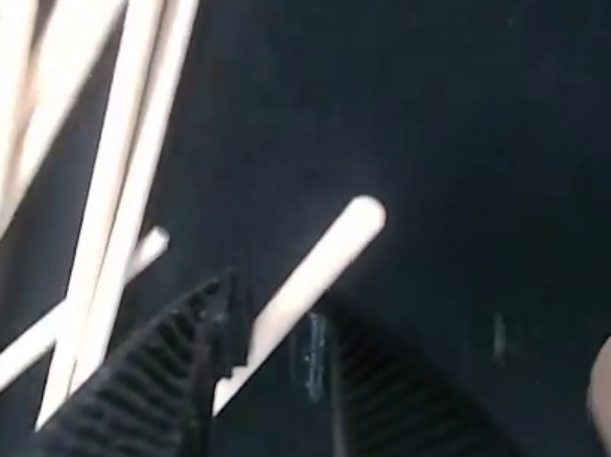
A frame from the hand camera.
**Of the point at [213, 355] and the point at [441, 203], which has the smaller depth? Return JSON.**
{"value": "point at [213, 355]"}

**Which object lies further away from the lens, the single chopstick at [316, 262] or the point at [197, 383]? Return JSON.**
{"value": "single chopstick at [316, 262]"}

**What's the spatial distance between the single chopstick at [316, 262] and the point at [197, 383] in cm? Return JSON.**
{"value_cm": 5.6}

**I'd like to know the distance between the point at [559, 215] and the point at [441, 203]. Use cm. Return JSON.**
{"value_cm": 2.7}

